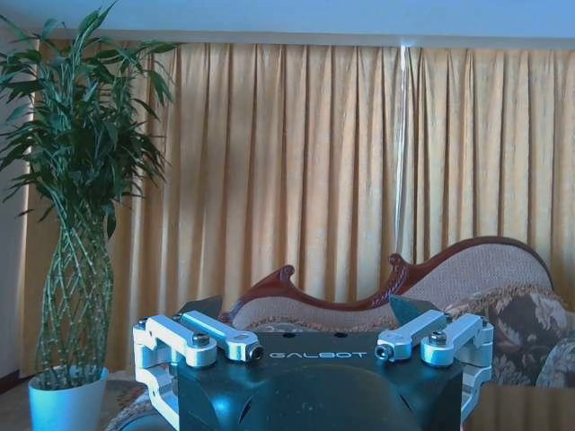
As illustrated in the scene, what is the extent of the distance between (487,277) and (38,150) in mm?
2233

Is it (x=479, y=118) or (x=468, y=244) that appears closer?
(x=468, y=244)

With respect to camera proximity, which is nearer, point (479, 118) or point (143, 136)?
point (143, 136)

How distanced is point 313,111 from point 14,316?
7.975 ft

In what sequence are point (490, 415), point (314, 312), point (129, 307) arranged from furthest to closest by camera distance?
point (129, 307), point (314, 312), point (490, 415)

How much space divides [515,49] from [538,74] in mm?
233

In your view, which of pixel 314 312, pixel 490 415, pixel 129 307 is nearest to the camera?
pixel 490 415

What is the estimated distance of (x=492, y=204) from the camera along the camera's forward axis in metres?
2.413

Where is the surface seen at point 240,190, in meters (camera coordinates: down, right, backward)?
(-0.205, -0.336, -2.429)

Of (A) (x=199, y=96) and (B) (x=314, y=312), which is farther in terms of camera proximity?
(A) (x=199, y=96)

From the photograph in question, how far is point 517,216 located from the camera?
239.5 cm

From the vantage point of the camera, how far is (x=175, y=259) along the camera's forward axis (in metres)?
2.415

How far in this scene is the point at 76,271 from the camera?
1.689m

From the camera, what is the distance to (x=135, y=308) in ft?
7.816

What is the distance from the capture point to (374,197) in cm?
237.4

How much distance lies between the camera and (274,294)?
71.83 inches

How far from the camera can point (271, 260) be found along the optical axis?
2.402 meters

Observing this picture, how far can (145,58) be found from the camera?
2406mm

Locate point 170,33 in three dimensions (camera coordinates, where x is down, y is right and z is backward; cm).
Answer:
(-122.5, -77.9, -229.8)

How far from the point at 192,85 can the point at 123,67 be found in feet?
2.220

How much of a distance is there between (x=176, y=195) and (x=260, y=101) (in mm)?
871

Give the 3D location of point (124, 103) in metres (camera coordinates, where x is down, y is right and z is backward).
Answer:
(-0.615, -0.865, -1.846)

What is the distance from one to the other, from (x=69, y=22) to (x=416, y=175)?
239.4cm
